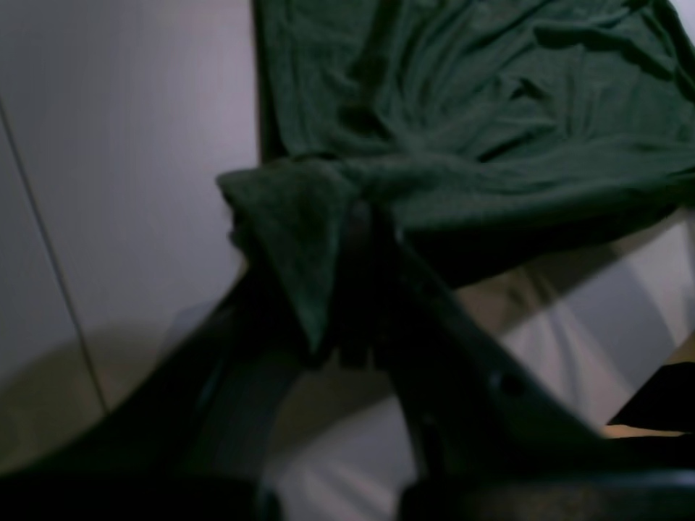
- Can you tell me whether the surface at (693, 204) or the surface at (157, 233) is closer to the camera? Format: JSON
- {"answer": "surface at (157, 233)"}
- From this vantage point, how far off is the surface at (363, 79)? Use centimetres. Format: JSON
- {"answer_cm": 24.0}
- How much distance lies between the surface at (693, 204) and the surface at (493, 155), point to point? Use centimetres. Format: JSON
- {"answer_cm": 26.5}
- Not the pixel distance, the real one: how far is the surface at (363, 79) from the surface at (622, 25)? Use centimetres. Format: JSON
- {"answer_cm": 38.2}
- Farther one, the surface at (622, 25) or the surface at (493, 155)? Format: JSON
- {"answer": "surface at (622, 25)"}
